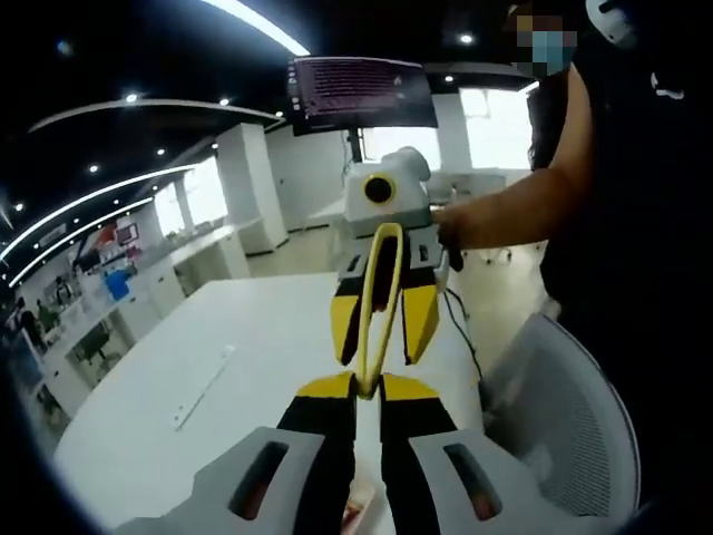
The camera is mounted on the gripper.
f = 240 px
Tell me the distance from the camera to the white counter located at x=223, y=357. A rough figure will do. Reply in plain English. Somewhere near 53 cm.
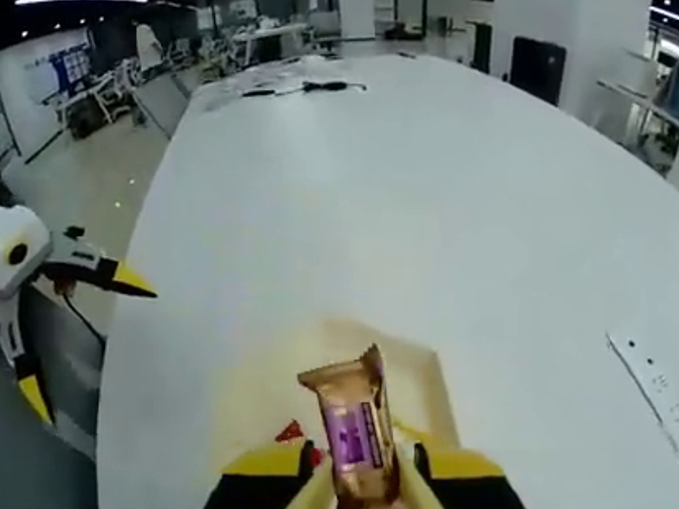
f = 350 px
Tell me the distance from the camera to the beige hexagonal tray located at x=426, y=404. A rough figure will do. Reply in plain English. Somewhere near 27 cm.
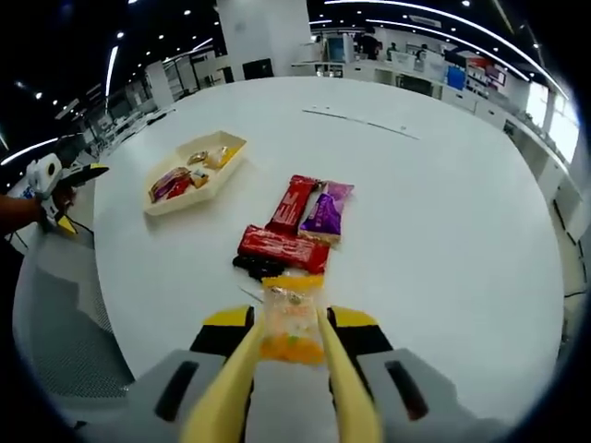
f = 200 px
Tell me the distance from the camera to the container tray located at x=162, y=205. A rough figure will do. Reply in plain English. Somewhere near 23 cm.
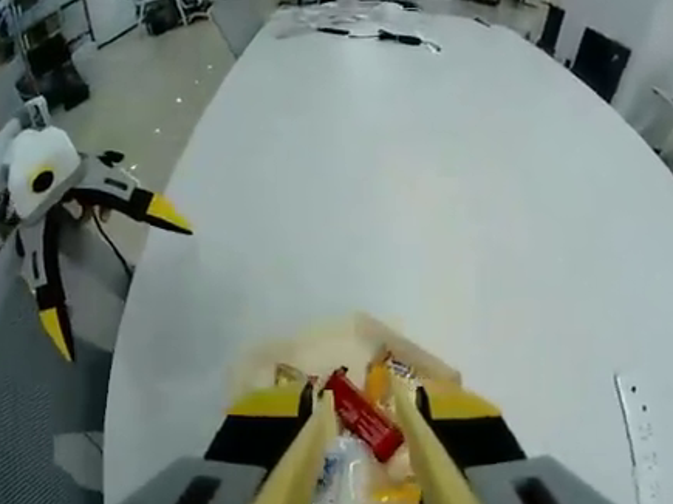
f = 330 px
Tell me the distance from the camera to the red bar located at x=370, y=430. A rough figure will do. Reply in plain English. Somewhere near 23 cm.
